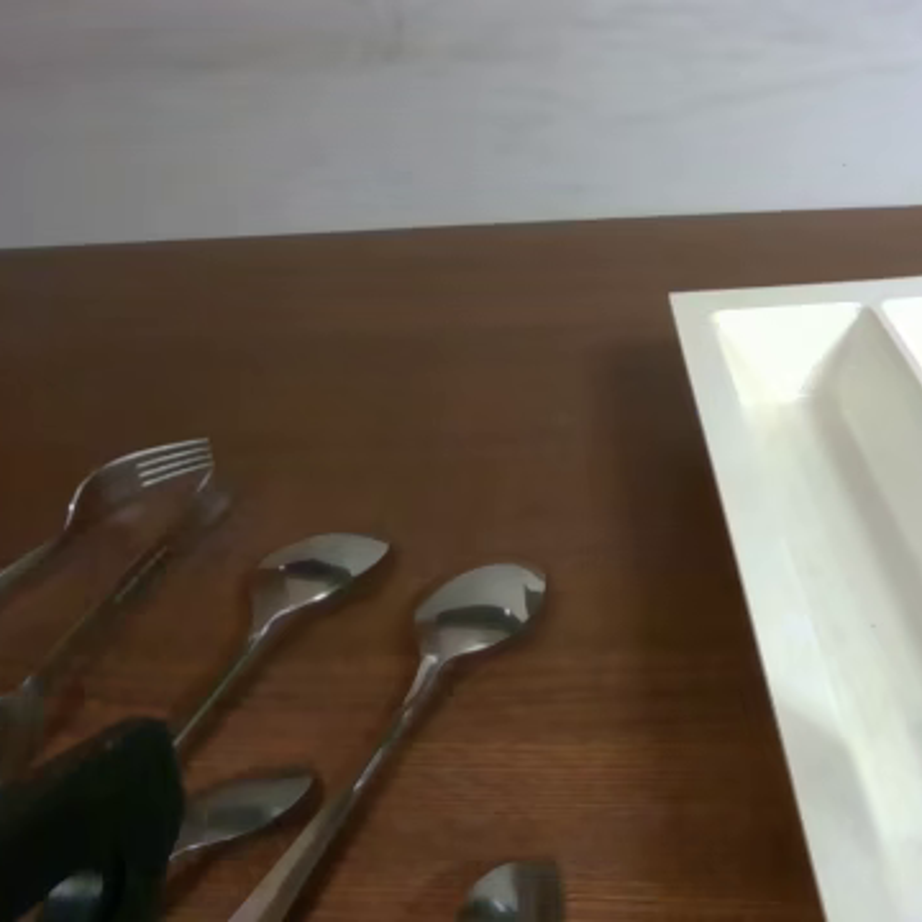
The TCP must translate sideways to align with the spoon at pixel x=477, y=613, by 38 mm to the left.
Measured along the approach axis, the fingertips are short of the fork at pixel x=119, y=482 by 283 mm.
Measured sideways from the fingers, the position of the fork at pixel x=119, y=482 is 222 mm to the left.
